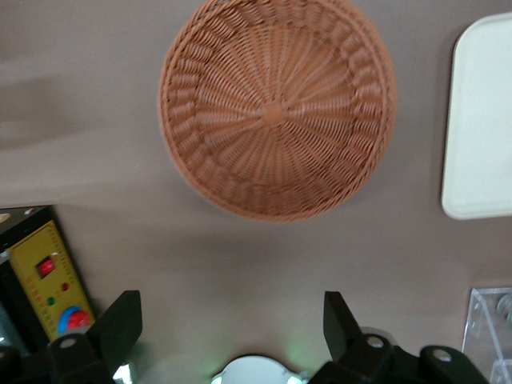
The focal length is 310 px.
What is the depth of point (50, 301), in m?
0.500
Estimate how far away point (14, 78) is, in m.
0.447
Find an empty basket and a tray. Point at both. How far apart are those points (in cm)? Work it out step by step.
Empty basket: pixel (276, 108), depth ≈ 42.2 cm
Tray: pixel (484, 120), depth ≈ 41.5 cm
Difference across the image ≈ 28.0 cm
Depth difference = 42.2 − 41.5 = 0.7 cm
Straight-line distance = √(difference across the image² + depth difference²) = √(28.0² + 0.7²) = 28.0 cm
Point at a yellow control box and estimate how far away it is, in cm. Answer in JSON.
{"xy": [52, 280], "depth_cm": 50.9}
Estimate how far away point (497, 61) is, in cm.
38.6
